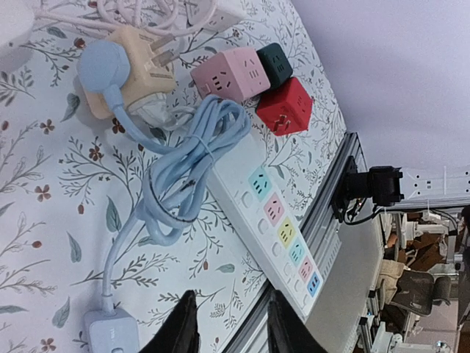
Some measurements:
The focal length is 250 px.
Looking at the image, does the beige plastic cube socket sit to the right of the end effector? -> nope
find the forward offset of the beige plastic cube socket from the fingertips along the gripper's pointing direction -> The beige plastic cube socket lies ahead of the gripper tips, along the gripper axis, by 4.4 inches.
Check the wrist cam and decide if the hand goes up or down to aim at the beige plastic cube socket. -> In the camera picture, the jaws need to travel toward the beige plastic cube socket by going up.
